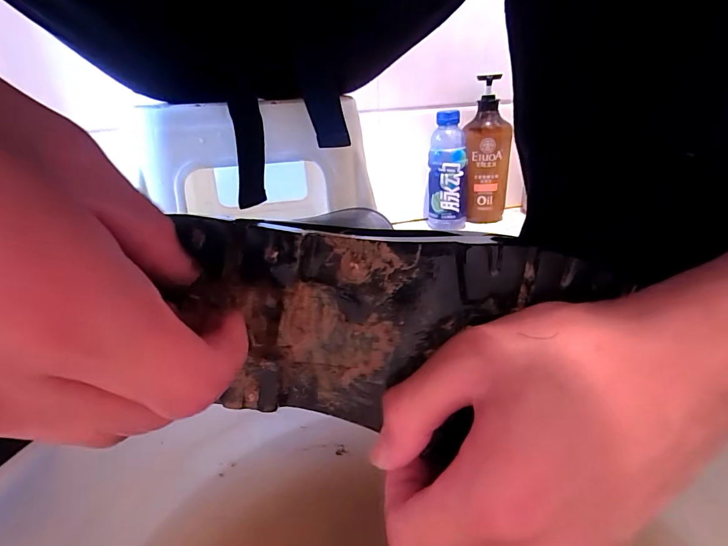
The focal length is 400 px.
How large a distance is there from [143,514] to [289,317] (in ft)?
0.49

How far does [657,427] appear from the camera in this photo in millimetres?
113

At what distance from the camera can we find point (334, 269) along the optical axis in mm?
161

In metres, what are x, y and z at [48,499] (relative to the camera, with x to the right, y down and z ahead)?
(-0.141, 0.101, 0.177)

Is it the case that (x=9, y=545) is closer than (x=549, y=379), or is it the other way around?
(x=549, y=379)

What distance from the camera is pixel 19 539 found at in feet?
0.54

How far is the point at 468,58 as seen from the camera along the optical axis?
0.69m

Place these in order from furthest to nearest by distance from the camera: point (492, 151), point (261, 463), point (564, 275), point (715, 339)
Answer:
point (492, 151)
point (261, 463)
point (564, 275)
point (715, 339)

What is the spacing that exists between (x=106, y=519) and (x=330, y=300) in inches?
6.47

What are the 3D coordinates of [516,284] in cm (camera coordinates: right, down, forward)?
(5.9, 0.4, 15.4)

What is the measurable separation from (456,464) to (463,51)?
74.0 centimetres

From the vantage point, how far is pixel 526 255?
0.500 ft

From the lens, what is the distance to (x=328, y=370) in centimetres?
16.2

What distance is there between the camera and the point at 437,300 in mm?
157

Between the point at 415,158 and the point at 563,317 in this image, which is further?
the point at 415,158

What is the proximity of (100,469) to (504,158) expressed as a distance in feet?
2.37

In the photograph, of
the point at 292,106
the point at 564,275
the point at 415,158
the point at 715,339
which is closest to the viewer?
the point at 715,339

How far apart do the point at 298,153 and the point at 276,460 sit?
0.886ft

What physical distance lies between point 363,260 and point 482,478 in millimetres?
86

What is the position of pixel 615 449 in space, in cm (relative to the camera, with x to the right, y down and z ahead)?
(7.1, 5.0, 11.2)

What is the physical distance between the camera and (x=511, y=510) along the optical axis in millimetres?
107

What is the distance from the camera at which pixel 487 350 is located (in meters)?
0.13

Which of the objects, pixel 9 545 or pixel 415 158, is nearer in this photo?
pixel 9 545
